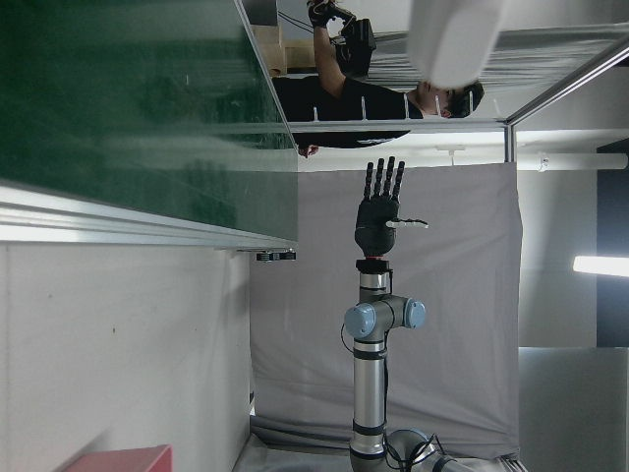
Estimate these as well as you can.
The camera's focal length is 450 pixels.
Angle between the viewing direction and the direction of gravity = 87 deg
